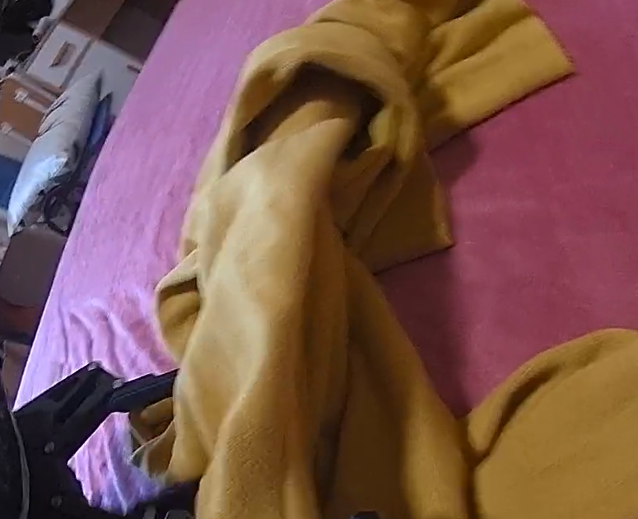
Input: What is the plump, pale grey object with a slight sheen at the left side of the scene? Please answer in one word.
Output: Pillow
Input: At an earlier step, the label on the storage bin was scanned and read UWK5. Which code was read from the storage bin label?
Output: The code read from the storage bin label was UWK5.
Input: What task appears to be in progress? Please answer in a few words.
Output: Handling or folding a garment
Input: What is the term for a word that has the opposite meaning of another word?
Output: A word with the opposite meaning of another is called an antonym.
Input: In terms of depth, which comes first from the camera: the spot at [81, 30] or the spot at pixel [102, 340]?
Output: The spot at pixel [102, 340].
Input: Find the depth of the spot at pixel [62, 145].
Output: Roughly 119.5 cm.
Input: Depth reading at the spot at pixel [54, 374]?
Output: Roughly 46.6 cm.
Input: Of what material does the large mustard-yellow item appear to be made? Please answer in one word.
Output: Fabric
